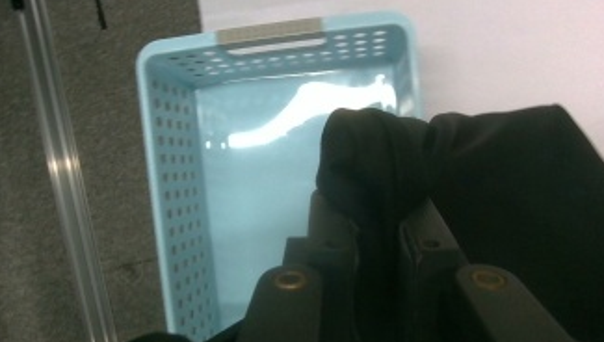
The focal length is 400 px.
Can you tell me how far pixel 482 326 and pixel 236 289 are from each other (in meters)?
0.359

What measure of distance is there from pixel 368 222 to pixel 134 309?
121.3 cm

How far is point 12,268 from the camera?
3.839 ft

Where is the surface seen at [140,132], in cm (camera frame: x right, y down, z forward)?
(-42.9, -10.0, 111.0)

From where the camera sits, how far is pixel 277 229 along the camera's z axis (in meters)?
0.386

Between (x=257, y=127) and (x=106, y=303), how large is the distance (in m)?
1.007

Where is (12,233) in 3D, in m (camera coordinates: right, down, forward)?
(-0.808, 0.176, 1.165)

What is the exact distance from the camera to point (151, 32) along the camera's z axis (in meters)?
1.093

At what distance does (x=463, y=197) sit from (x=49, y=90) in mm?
1254

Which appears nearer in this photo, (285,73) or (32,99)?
(285,73)

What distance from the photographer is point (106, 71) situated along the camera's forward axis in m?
1.112

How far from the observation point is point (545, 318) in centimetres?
5.8

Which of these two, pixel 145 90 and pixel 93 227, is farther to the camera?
pixel 93 227

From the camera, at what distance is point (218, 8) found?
1.285 feet

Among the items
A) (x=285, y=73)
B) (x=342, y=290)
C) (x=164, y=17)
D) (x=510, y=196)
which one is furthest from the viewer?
(x=164, y=17)

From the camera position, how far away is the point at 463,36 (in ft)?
1.182

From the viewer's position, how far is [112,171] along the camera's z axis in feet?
3.695

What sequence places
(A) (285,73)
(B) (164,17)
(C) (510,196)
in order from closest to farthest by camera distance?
(C) (510,196), (A) (285,73), (B) (164,17)

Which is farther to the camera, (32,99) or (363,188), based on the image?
(32,99)

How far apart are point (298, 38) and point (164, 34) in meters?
0.898

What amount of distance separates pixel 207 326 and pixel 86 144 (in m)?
0.935

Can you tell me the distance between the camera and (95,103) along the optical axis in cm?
112.1

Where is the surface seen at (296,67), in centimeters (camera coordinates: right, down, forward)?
(-0.4, -9.2, 36.9)
